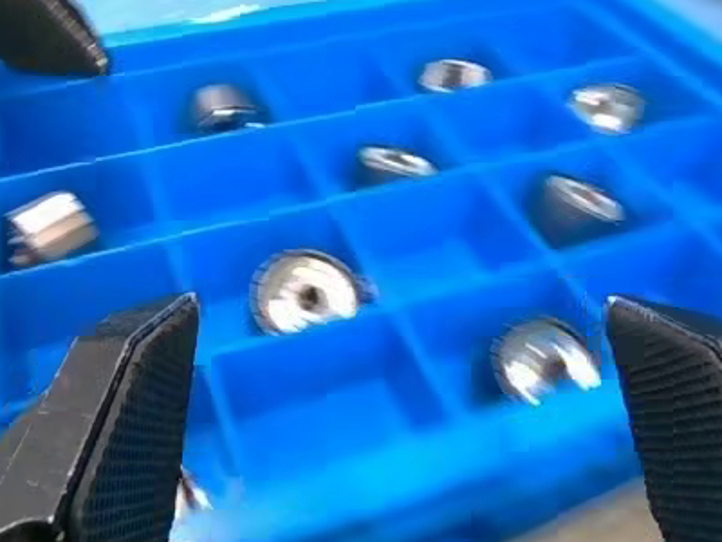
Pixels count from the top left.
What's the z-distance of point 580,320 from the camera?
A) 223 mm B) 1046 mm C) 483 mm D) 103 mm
A
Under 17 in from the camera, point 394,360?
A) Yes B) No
A
